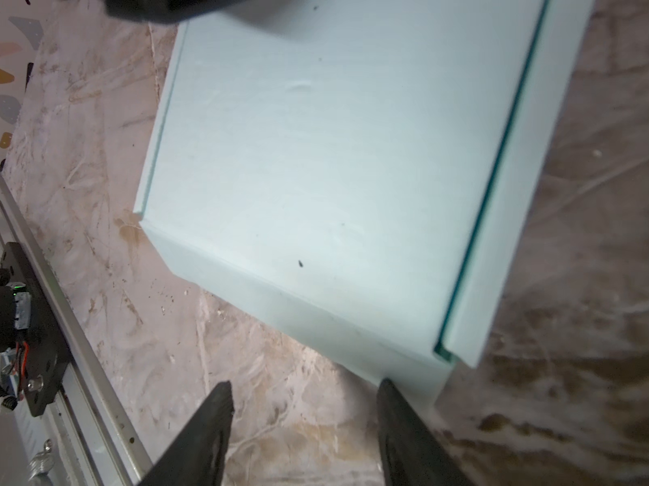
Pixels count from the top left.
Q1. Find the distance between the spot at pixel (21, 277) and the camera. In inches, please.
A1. 10.6 in.

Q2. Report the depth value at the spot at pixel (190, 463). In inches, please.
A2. 2.4 in.

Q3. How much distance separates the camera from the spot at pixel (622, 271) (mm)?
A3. 91 mm.

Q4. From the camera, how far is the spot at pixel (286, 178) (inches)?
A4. 3.7 in.

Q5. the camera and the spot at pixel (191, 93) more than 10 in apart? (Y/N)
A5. N.

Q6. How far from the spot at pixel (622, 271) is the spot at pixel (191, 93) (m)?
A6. 0.168 m.

